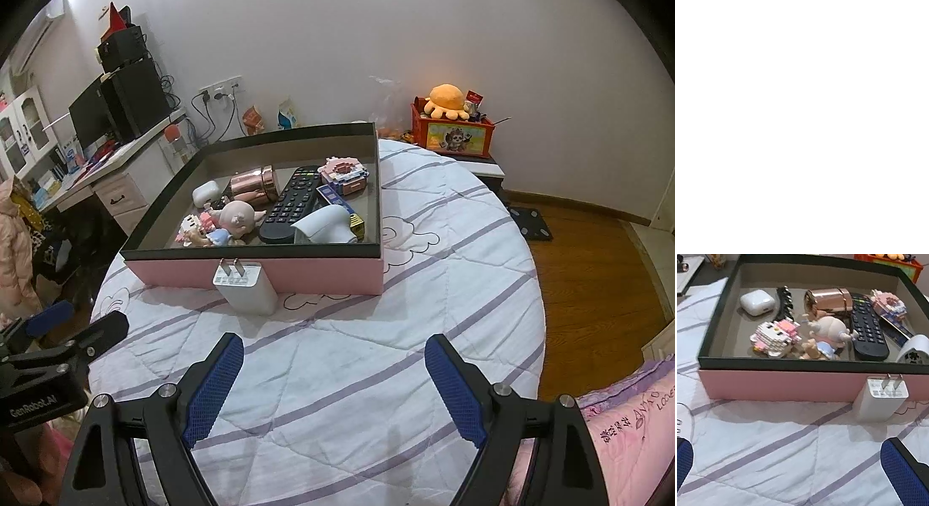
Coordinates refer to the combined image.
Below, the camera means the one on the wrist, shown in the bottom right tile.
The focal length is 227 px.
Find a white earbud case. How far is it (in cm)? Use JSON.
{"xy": [757, 301], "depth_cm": 29.3}
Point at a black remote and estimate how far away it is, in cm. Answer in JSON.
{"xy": [867, 327], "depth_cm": 27.2}
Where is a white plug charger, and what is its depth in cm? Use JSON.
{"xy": [880, 398], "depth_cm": 18.1}
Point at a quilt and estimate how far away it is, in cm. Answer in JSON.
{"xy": [790, 463], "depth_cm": 18.5}
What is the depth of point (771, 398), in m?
0.222
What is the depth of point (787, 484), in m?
0.173
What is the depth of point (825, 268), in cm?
34.1
